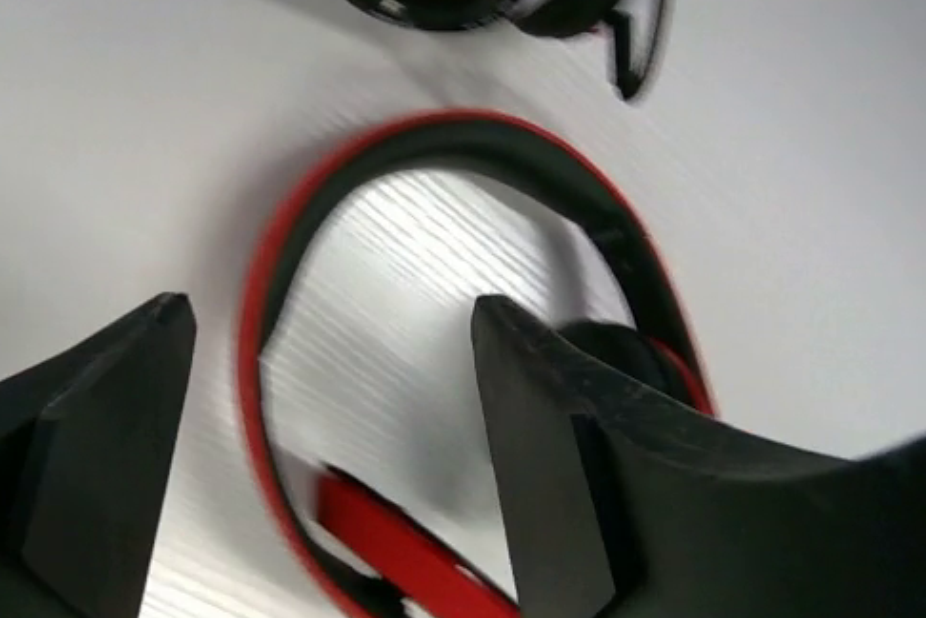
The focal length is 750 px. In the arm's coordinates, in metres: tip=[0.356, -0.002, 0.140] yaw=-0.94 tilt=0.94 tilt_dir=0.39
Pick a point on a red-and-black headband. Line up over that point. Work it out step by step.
Red-and-black headband: pixel (498, 147)
Where the gripper would land: (234, 273)
Gap right in the image ≈ 0.096 m
Gap up in the image ≈ 0.046 m
Image right, in the arm's axes = (cos(yaw), sin(yaw)) = (cos(-0.94), sin(-0.94)) = (0.590, -0.808)
Image up, in the arm's axes = (-sin(yaw), cos(yaw)) = (0.808, 0.590)
Move = gap right * image right + gap up * image up = 0.096 * (0.590, -0.808) + 0.046 * (0.808, 0.590) = (0.094, -0.050) m
Target = tip + move = (0.356, -0.002) + (0.094, -0.050) = (0.450, -0.052) m
Length of the move = sqrt(0.094^2 + (-0.050)^2) = 0.106 m
Lined up already (within 0.02 m)? 0.106 >= 0.02, so no
